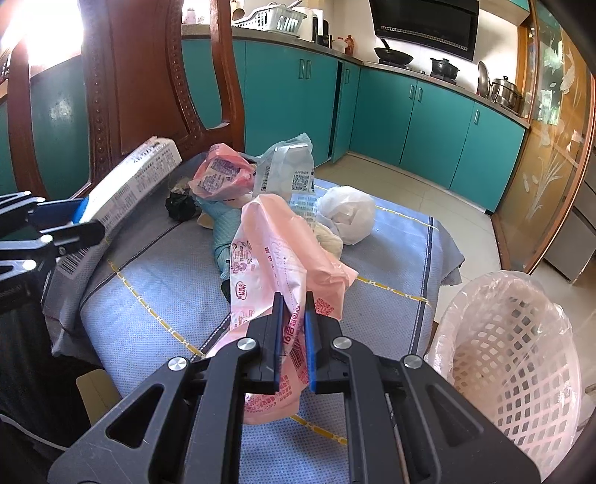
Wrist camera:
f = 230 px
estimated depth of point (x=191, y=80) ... 48.1 centimetres
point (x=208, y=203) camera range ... 25.3 centimetres
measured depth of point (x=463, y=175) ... 125.8 centimetres
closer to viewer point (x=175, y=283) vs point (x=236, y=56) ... Point (x=175, y=283)
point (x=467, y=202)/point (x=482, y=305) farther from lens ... Point (x=467, y=202)
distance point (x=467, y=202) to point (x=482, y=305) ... 163.2 centimetres
